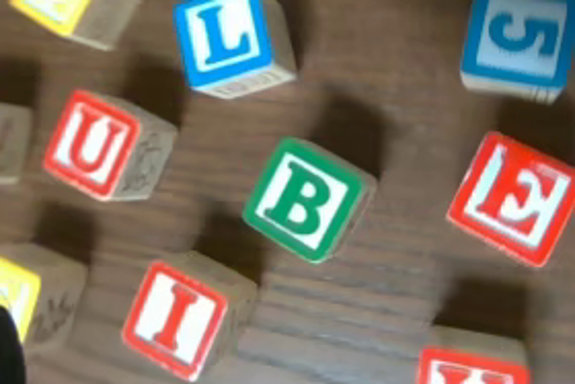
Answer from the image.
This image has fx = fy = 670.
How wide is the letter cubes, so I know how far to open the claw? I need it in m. about 0.03 m
